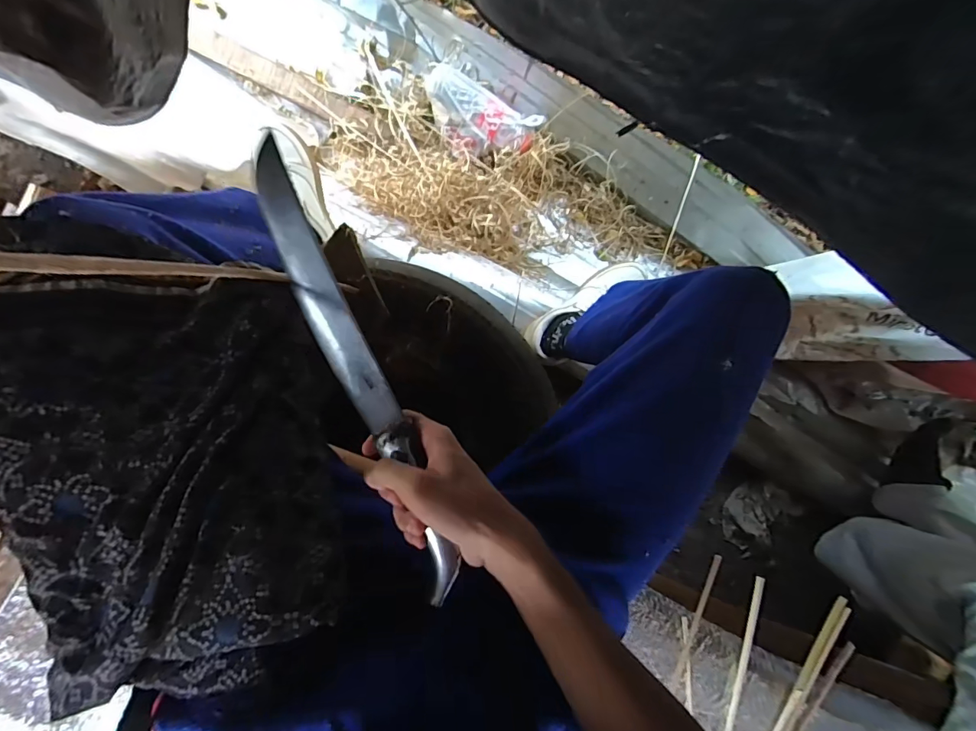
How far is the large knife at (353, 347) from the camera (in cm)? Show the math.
Opposite edges: (260, 148), (452, 587)
Actual span across the line of sight ≈ 37.6 cm
Span in the image = √((452 - 260)² + (587 - 148)²) = 479 px
Focal length ≈ 470 px
Distance from the camera = focal length × actual span / span in the image = 470 × 37.6 / 479 = 36.9 cm
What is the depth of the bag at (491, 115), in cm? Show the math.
Opposite edges: (423, 84), (529, 141)
Actual span across the line of sight ≈ 24.4 cm
Span in the image = √((529 - 423)² + (141 - 84)²) = 120 px
Distance from the camera = focal length × actual span / span in the image = 470 × 24.4 / 120 = 95.6 cm
